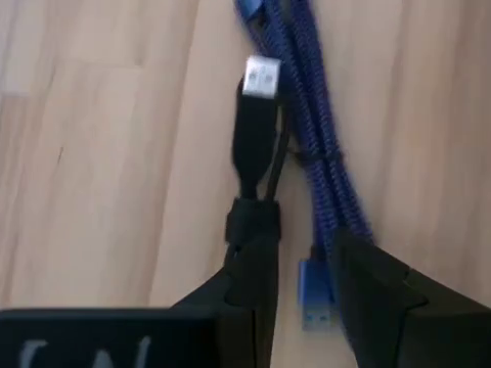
Reading the picture as a north-up map, is the silver plug at x=257, y=112 further south than the blue plug at x=317, y=306?
A: no B: yes
A

Cutting away the image from the bottom up, is the silver plug at x=257, y=112 gone before the blue plug at x=317, y=306?
A: no B: yes
A

